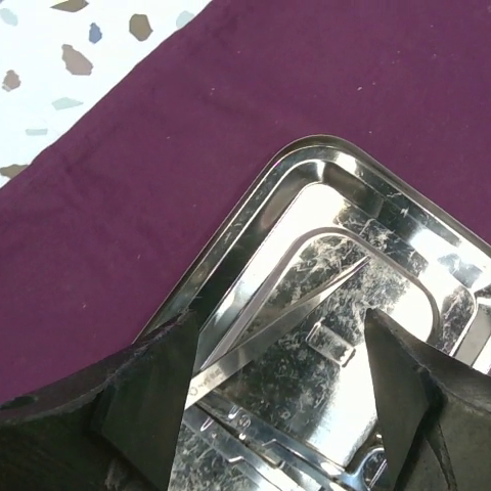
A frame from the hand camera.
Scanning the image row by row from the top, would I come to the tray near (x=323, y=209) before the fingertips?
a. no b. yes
b
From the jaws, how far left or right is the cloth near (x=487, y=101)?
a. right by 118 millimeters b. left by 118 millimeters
a
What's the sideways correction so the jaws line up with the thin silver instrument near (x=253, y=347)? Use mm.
Left by 18 millimeters.
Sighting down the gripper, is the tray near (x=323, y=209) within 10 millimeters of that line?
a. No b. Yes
a
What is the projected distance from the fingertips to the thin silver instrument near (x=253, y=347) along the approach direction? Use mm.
18 millimeters.
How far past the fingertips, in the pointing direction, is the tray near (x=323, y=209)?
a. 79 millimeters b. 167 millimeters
a
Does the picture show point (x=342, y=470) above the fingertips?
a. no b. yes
a
